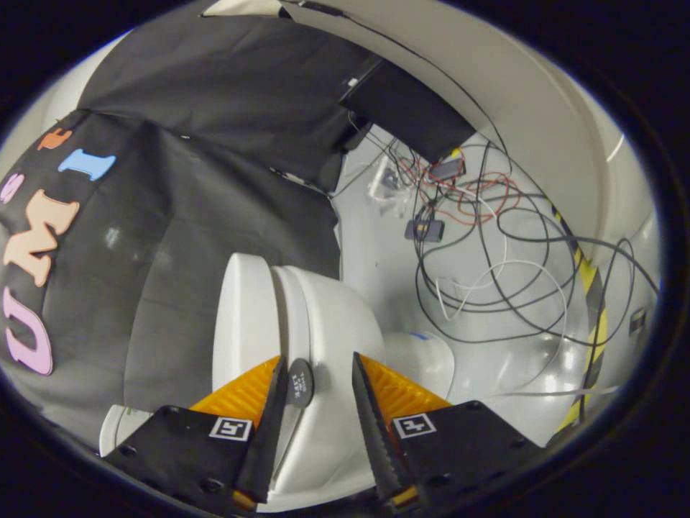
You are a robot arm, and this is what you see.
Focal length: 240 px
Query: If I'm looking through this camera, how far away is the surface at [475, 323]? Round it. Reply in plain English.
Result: The distance from the camera to the surface at [475, 323] is 44 centimetres.
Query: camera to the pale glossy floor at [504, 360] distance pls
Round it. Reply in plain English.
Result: The range from the camera to the pale glossy floor at [504, 360] is 34 centimetres.
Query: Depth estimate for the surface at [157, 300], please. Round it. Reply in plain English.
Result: The z-distance from the camera to the surface at [157, 300] is 56 centimetres.
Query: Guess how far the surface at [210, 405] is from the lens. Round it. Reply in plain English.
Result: The distance between the lens and the surface at [210, 405] is 7 centimetres.
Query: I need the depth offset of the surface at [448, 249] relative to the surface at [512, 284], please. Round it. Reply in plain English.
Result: Seen from the camera, the surface at [448, 249] lies further off than the surface at [512, 284] by about 17 centimetres.
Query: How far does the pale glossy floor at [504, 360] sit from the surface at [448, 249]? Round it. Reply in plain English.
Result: The segment joining the surface at [448, 249] and the pale glossy floor at [504, 360] has a length of 34 centimetres.
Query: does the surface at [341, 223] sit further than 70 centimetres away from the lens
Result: yes
